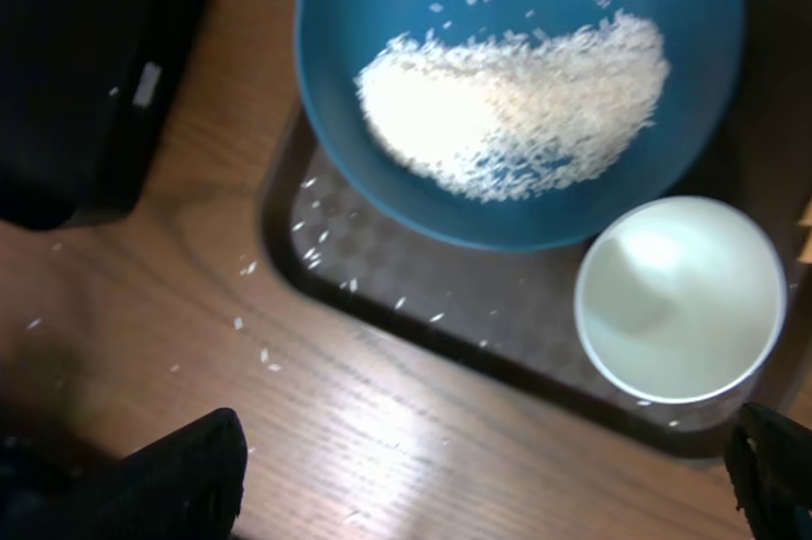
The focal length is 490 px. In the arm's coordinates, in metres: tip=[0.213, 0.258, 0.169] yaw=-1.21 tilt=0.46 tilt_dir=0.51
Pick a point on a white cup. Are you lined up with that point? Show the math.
White cup: pixel (682, 296)
Spot straight below the gripper: (503, 342)
Offset right in the image ~ 0.093 m
Offset up in the image ~ 0.026 m
Image right, in the arm's axes = (cos(yaw), sin(yaw)) = (cos(-1.21), sin(-1.21)) = (0.353, -0.936)
Image up, in the arm's axes = (-sin(yaw), cos(yaw)) = (0.936, 0.353)
Move = offset right * image right + offset up * image up = 0.093 * (0.353, -0.936) + 0.026 * (0.936, 0.353) = (0.057, -0.078) m
New position = tip + move = (0.213, 0.258) + (0.057, -0.078) = (0.270, 0.180) m
Length of the move = sqrt(0.057**2 + (-0.078)**2) = 0.097 m
Lined up (within 0.02 m)? 0.097 >= 0.02, so no
